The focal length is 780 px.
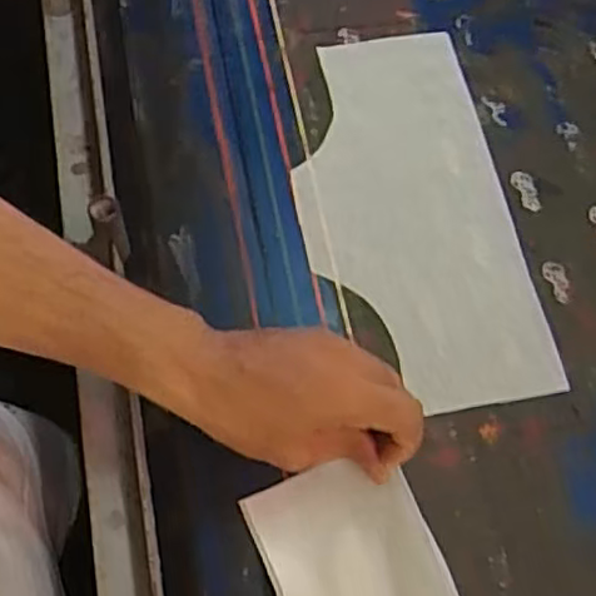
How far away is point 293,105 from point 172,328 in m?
0.249

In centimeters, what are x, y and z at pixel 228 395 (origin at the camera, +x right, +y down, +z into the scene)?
(-3.7, 5.2, 41.7)

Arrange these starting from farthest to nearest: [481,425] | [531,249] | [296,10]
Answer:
[296,10], [531,249], [481,425]

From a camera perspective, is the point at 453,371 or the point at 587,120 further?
the point at 587,120

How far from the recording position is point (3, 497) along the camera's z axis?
0.525 m

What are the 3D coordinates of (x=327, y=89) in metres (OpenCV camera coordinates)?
(0.023, -0.163, 0.615)

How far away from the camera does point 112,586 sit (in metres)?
0.470

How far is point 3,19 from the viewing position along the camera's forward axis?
2.131 m

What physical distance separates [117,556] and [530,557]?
25.4 cm

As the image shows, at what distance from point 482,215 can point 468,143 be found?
6.3 cm

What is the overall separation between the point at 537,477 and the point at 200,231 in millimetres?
281

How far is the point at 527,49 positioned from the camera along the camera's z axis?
638mm

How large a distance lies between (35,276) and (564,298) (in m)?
0.361

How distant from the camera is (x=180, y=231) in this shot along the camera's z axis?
0.555 meters

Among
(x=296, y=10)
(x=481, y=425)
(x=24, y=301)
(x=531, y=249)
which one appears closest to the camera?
(x=24, y=301)

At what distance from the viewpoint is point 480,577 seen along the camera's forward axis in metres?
0.482

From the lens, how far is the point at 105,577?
47.3 centimetres

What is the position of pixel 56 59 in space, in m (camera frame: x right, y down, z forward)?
(-0.196, -0.194, 0.630)

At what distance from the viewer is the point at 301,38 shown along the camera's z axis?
0.627 meters

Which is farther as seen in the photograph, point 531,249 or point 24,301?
point 531,249

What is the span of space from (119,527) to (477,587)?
0.734 feet

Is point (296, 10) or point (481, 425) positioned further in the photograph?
point (296, 10)

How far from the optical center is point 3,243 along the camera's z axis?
0.389 meters
